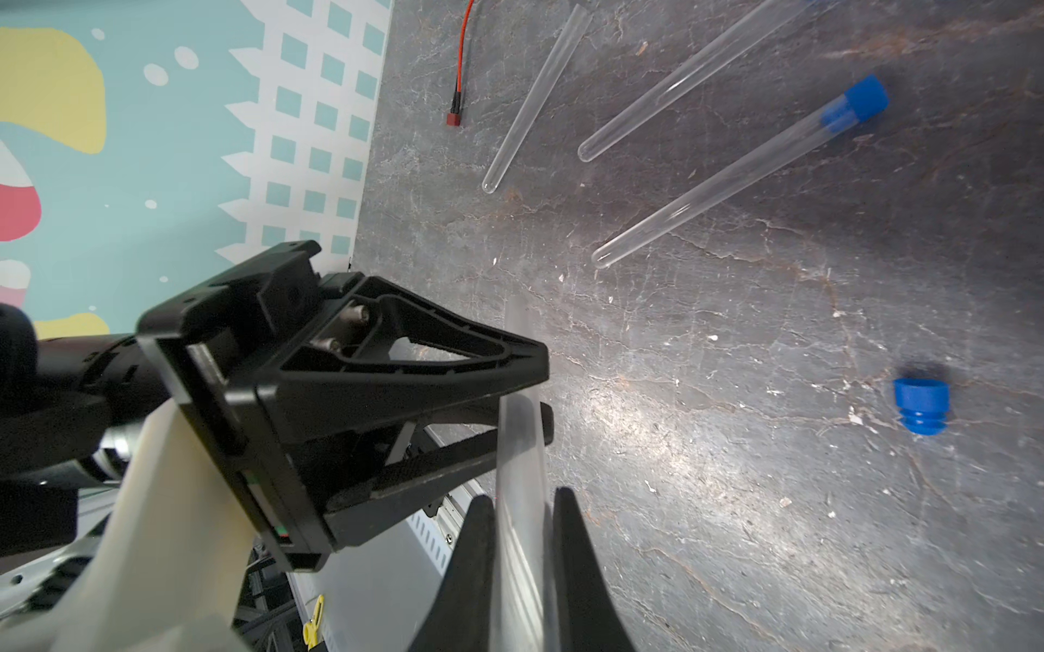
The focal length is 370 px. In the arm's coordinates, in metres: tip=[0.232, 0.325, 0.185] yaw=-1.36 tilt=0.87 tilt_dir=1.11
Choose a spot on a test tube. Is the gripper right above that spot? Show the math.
Test tube: at (520, 451)
Where the gripper would land: (710, 414)
Offset right in the picture ≈ -0.003 m
Offset up in the picture ≈ 0.016 m (measured in the arm's xy plane; from this camera angle, the point appears below the landing spot)
Picture right, in the arm's axes = (cos(yaw), sin(yaw)) = (cos(-1.36), sin(-1.36)) = (0.209, -0.978)
Picture up, in the arm's axes = (-sin(yaw), cos(yaw)) = (0.978, 0.209)
Move = offset right × picture right + offset up × picture up = -0.003 × (0.209, -0.978) + 0.016 × (0.978, 0.209) = (0.015, 0.006) m
New position = tip + move = (0.232, 0.325) + (0.015, 0.006) = (0.247, 0.331) m
Length of the move = √(0.015² + 0.006²) = 0.016 m
Lined up (within 0.02 m)? 0.016 < 0.02, so yes
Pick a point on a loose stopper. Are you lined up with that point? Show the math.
Loose stopper: at (920, 406)
Where the gripper would land: (710, 414)
Offset right in the picture ≈ 0.085 m
Offset up in the picture ≈ 0.019 m
Picture right, in the arm's axes = (cos(yaw), sin(yaw)) = (cos(-1.36), sin(-1.36)) = (0.209, -0.978)
Picture up, in the arm's axes = (-sin(yaw), cos(yaw)) = (0.978, 0.209)
Move = offset right × picture right + offset up × picture up = 0.085 × (0.209, -0.978) + 0.019 × (0.978, 0.209) = (0.036, -0.079) m
New position = tip + move = (0.232, 0.325) + (0.036, -0.079) = (0.268, 0.246) m
Length of the move = √(0.036² + (-0.079)²) = 0.087 m
Lined up (within 0.02 m)? 0.087 ≥ 0.02, so no
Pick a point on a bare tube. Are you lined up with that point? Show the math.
Bare tube: at (537, 95)
Where the gripper would land: (710, 414)
Offset right in the picture ≈ -0.133 m
Offset up in the picture ≈ 0.235 m
Picture right, in the arm's axes = (cos(yaw), sin(yaw)) = (cos(-1.36), sin(-1.36)) = (0.209, -0.978)
Picture up, in the arm's axes = (-sin(yaw), cos(yaw)) = (0.978, 0.209)
Move = offset right × picture right + offset up × picture up = -0.133 × (0.209, -0.978) + 0.235 × (0.978, 0.209) = (0.202, 0.179) m
New position = tip + move = (0.232, 0.325) + (0.202, 0.179) = (0.434, 0.504) m
Length of the move = √(0.202² + 0.179²) = 0.270 m
Lined up (within 0.02 m)? 0.270 ≥ 0.02, so no
